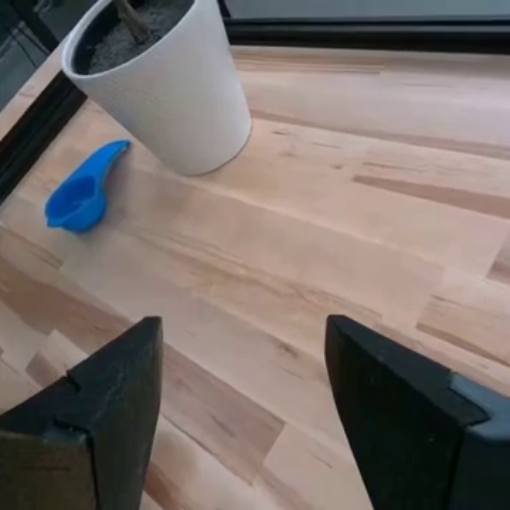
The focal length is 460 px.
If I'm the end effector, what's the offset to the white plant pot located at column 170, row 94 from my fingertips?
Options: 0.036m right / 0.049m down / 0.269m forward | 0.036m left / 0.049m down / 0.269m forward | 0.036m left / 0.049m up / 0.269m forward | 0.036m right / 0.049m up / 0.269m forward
0.036m left / 0.049m up / 0.269m forward

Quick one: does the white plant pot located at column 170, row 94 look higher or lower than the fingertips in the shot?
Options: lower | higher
higher

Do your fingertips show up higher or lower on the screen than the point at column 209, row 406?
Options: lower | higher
higher

